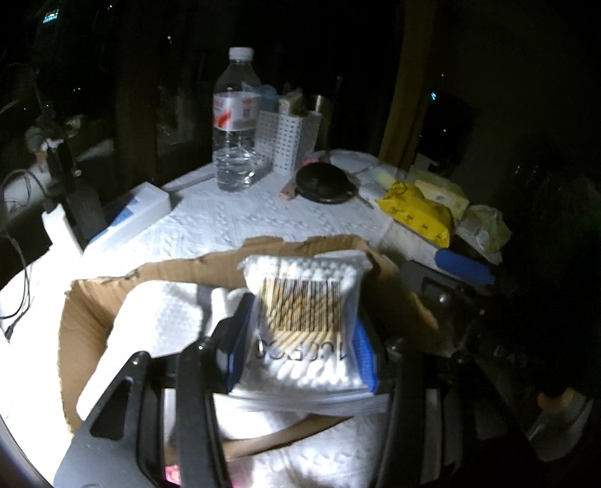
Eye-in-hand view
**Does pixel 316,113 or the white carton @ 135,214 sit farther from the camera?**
Pixel 316,113

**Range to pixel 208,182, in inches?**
About 14.3 in

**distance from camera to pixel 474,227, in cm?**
About 36.3 cm

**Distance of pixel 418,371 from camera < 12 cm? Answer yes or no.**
Yes

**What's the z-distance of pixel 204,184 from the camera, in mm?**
About 359 mm

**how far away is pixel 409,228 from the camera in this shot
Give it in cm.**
About 36.0 cm

